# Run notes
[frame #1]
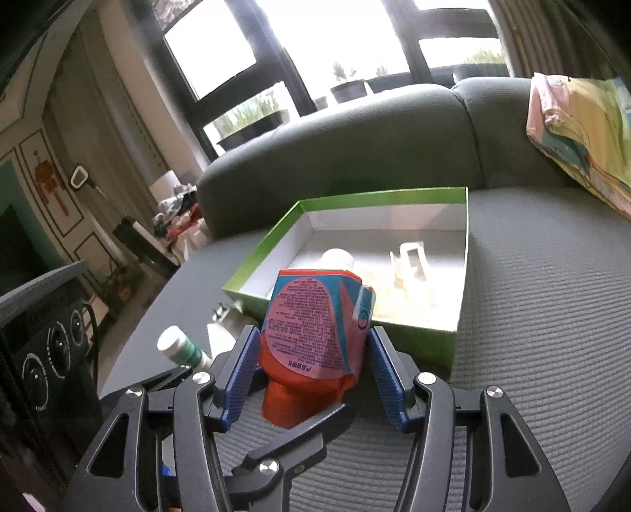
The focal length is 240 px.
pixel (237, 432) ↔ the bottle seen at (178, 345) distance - 12 cm
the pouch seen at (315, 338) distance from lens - 10 cm
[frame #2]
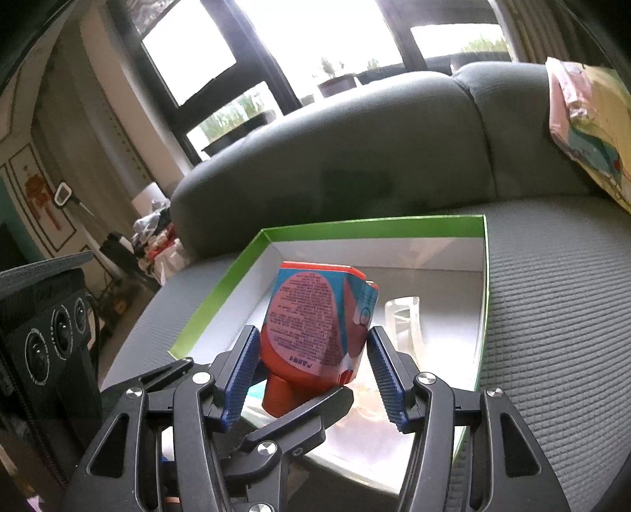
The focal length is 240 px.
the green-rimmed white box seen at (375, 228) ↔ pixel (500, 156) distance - 26 cm
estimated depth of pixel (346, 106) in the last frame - 35 cm
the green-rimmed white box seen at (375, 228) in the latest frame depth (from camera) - 23 cm
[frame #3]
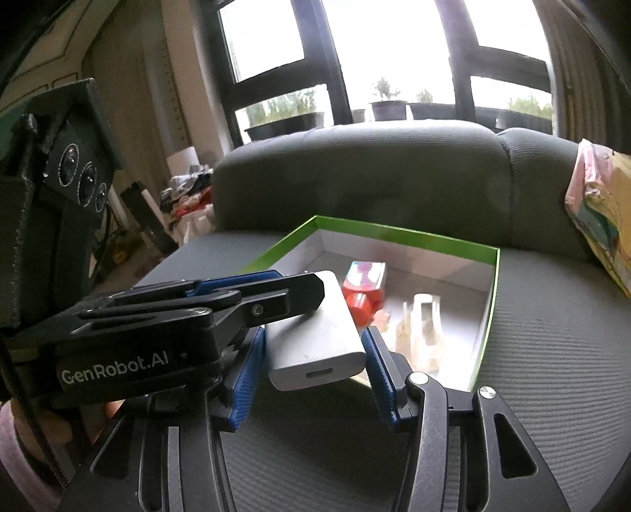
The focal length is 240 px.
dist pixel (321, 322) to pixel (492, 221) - 43 cm
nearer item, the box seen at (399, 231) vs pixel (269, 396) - Pixel (269, 396)
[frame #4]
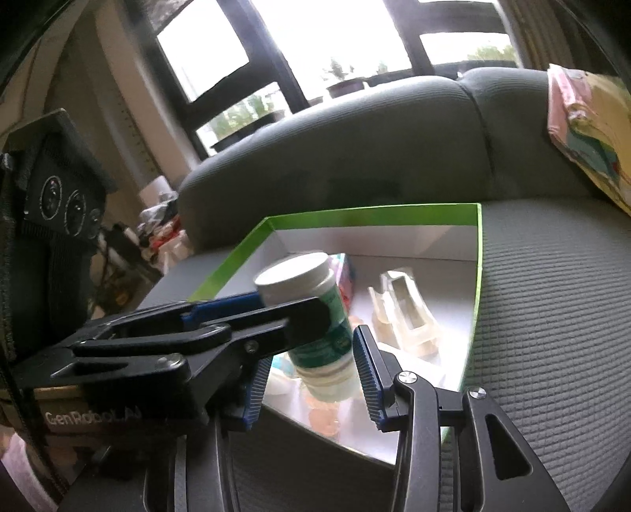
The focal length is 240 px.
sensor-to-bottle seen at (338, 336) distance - 11 cm
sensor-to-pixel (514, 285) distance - 17 cm
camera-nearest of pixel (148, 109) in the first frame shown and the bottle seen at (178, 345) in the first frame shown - The bottle seen at (178, 345) in the first frame shown
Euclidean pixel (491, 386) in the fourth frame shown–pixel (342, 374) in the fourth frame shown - 12 cm
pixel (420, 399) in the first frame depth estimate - 7 cm
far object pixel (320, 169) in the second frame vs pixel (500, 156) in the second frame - Pixel (320, 169) in the second frame
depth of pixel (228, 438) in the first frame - 20 cm
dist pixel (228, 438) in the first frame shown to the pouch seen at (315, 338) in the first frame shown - 20 cm
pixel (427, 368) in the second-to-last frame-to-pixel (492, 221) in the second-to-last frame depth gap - 17 cm
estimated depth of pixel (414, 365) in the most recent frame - 14 cm
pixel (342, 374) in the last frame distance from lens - 12 cm
